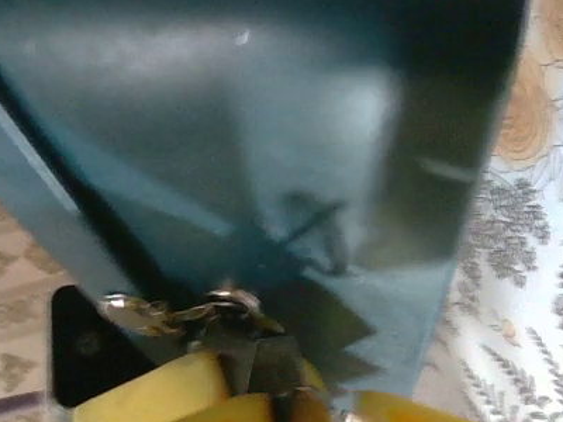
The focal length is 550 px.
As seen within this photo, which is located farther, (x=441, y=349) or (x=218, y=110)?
(x=441, y=349)

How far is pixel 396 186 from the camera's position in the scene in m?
0.07

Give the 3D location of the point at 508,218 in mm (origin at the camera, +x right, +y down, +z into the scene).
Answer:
(81, 3, 193)

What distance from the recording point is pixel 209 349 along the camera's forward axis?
104mm

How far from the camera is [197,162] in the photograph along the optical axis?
68mm

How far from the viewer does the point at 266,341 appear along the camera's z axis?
0.315 feet

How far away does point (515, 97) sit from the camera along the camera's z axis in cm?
17.3

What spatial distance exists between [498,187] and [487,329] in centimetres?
7.0

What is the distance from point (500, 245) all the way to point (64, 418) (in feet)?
0.53

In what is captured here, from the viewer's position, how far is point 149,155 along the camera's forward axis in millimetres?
67

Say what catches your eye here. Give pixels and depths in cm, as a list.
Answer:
- blue box (244, 86): 5.8 cm

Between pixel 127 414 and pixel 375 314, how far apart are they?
51 millimetres

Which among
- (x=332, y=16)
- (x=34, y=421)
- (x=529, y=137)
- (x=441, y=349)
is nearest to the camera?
(x=332, y=16)

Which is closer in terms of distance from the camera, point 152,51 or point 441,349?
point 152,51

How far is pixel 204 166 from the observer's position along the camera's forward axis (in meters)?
0.07

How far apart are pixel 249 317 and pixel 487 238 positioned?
0.14 metres

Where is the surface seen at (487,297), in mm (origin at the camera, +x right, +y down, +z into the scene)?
(85, 36, 223)

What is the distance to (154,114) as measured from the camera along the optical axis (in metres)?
0.06
